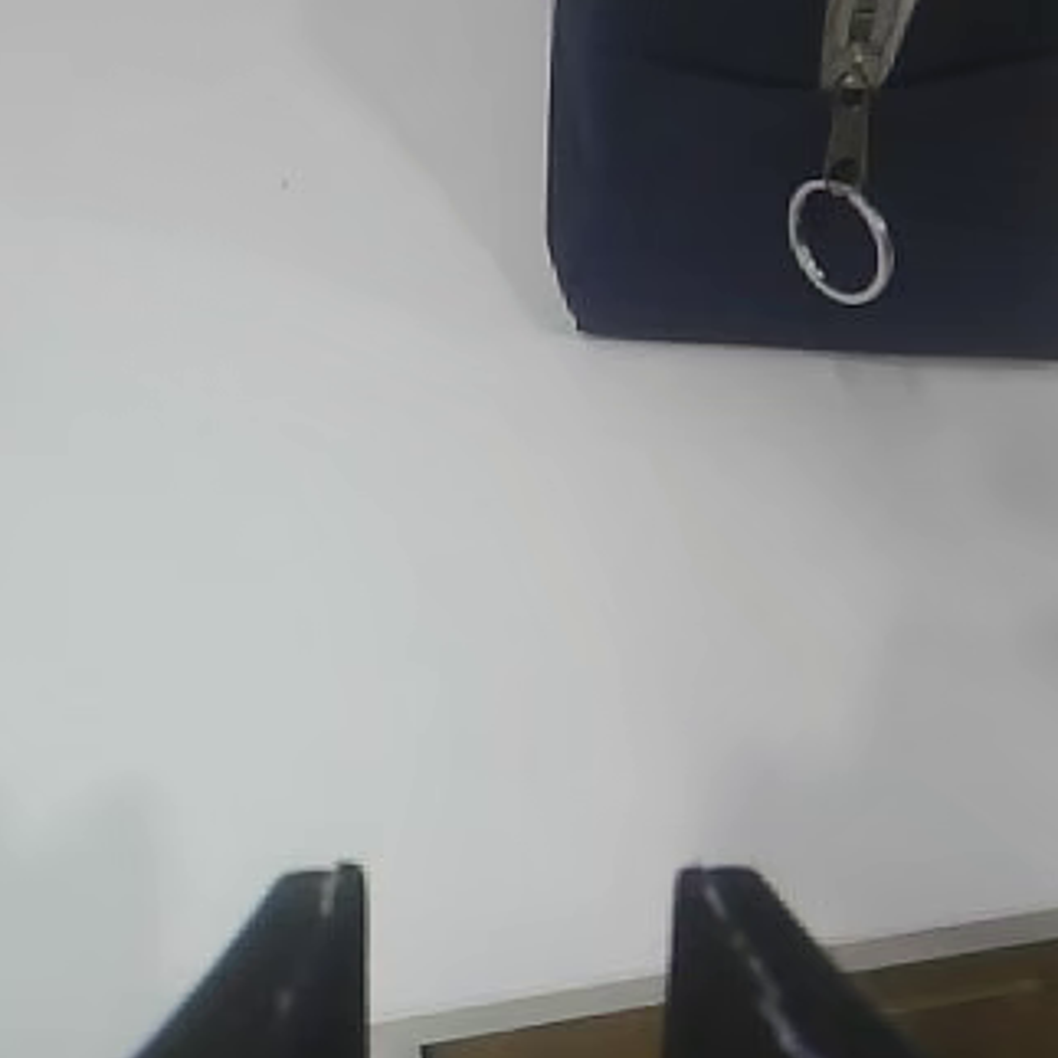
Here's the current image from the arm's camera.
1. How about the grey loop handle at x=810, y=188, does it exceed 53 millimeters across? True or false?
False.
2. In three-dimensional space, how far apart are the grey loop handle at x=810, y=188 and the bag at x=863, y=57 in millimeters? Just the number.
36
